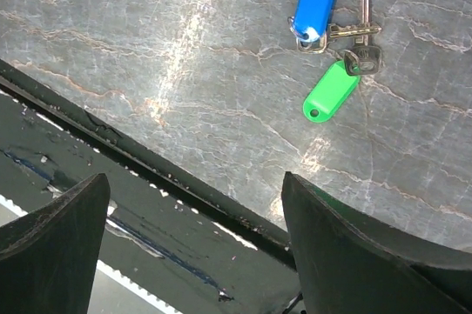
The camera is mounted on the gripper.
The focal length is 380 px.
Work out the camera-relative left/right, up/down and forward/back move that takes the blue-tagged key at (310,20) to the spot where the small silver key at (361,58) is.
1) right 0.03 m; up 0.03 m; forward 0.00 m
2) left 0.03 m; down 0.03 m; forward 0.00 m
3) left 0.03 m; up 0.03 m; forward 0.00 m
4) right 0.03 m; down 0.03 m; forward 0.00 m
4
fingertips short of the green-tagged key at (327,96) after moving the gripper 0.24 m forward?
1) Yes
2) No
2
If you start at the green-tagged key at (327,96) and move toward the blue-tagged key at (310,20) in the picture, do you go down or up?
1) down
2) up
2
Does shifting the gripper rightward move it away from the green-tagged key at (327,96)?
1) No
2) Yes
1
